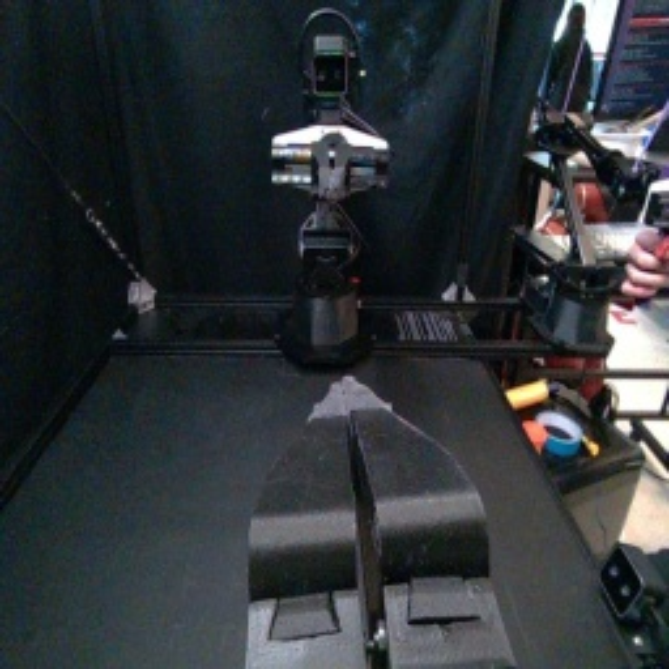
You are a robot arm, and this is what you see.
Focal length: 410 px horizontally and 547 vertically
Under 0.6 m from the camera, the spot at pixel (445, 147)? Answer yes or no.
no
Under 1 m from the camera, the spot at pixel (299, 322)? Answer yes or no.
yes
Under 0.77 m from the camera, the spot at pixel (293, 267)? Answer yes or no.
no
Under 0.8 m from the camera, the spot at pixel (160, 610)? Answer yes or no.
yes
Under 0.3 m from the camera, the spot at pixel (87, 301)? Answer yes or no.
no
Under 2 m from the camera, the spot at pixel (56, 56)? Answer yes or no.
yes
